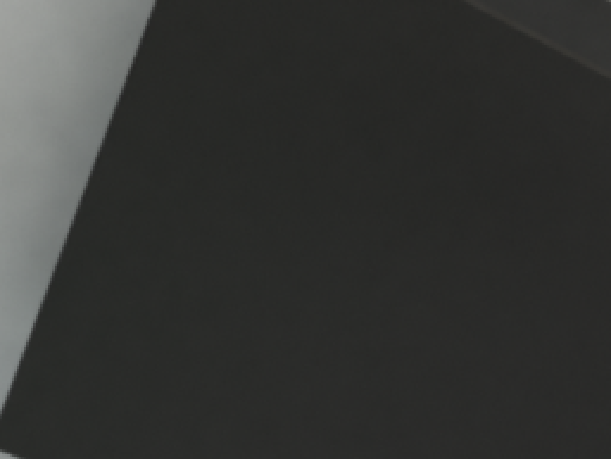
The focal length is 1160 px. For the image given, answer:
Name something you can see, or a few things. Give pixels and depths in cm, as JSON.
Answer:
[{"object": "box", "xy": [424, 253], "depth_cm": 21.9}]

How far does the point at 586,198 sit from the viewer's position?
0.682 feet

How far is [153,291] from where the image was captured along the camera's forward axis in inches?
9.13

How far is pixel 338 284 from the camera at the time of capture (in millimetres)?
225

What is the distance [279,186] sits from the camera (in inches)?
8.52

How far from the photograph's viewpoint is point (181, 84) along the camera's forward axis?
210 mm

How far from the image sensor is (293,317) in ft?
0.75

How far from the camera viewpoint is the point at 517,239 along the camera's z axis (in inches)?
8.42
